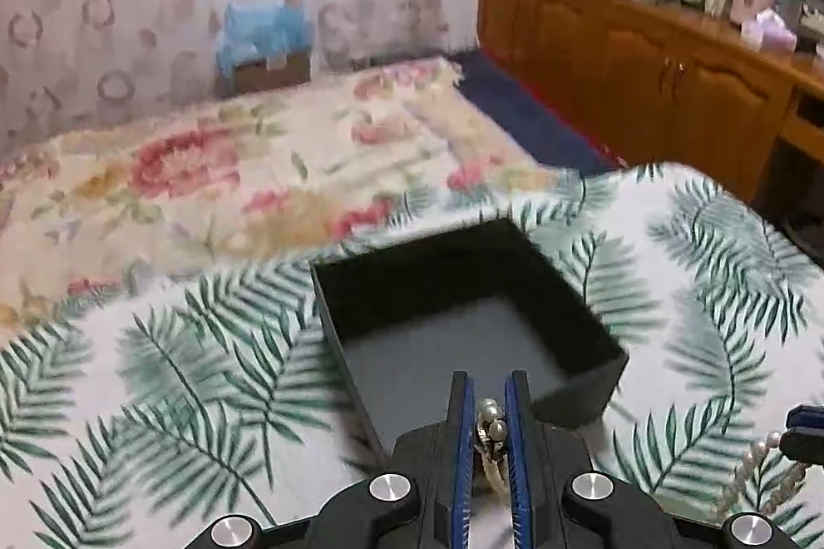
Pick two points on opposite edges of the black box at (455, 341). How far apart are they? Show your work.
Physical size: about 14.7 cm
Endpoints: (342, 367), (589, 311)
Apparent size = sqrt((589 - 342)^2 + (367 - 311)^2) = 253 px
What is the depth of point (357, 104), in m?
1.222
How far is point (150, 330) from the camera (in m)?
0.292
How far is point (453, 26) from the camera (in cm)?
217.3
